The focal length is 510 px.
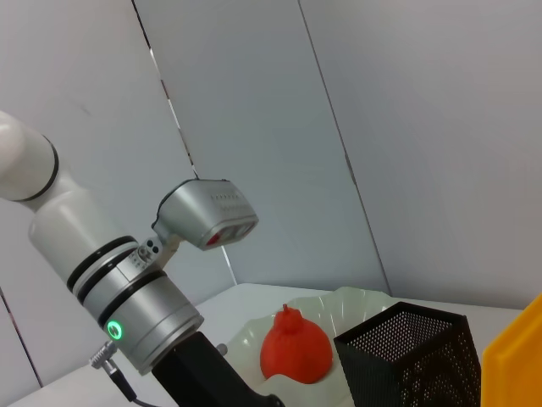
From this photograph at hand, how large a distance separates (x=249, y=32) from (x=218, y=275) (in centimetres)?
49.2

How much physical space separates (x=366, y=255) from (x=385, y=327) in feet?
1.20

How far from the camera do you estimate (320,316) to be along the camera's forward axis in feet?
2.12

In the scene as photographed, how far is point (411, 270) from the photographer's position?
72.1 centimetres

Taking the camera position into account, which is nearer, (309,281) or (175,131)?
(309,281)

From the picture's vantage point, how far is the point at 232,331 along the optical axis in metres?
0.81

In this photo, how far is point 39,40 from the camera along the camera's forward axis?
2.934ft

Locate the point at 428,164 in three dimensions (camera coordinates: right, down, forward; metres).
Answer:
(0.189, -0.051, 0.641)

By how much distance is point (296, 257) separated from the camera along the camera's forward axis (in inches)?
35.41

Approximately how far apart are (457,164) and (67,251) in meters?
0.44

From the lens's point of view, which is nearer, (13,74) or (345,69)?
(345,69)

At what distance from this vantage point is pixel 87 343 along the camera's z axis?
0.91 meters

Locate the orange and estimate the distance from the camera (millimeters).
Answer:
[295, 347], 558 millimeters

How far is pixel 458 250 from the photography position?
652 mm

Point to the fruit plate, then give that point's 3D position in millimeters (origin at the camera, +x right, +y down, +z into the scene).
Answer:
(360,302), at (102, 119, 628)

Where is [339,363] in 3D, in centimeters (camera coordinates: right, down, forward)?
(7.0, 17.7, 57.5)

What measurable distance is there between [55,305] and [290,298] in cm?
40.2

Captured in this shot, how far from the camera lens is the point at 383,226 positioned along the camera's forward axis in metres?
0.73

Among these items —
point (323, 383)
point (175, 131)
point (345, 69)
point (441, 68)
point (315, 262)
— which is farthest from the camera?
point (175, 131)
